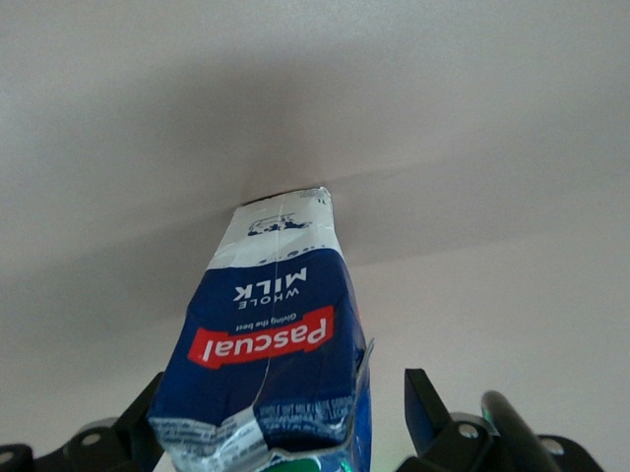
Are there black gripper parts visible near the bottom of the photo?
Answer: Yes, black gripper parts can be seen at the lower left and lower right.
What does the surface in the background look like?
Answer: It is a plain, pale grey or off-white surface with soft shadows on it.
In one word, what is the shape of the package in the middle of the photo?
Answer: Rectangular
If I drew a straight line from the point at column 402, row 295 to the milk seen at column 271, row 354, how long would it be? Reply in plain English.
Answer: About 228 mm.
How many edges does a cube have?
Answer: A cube has twelve edges.
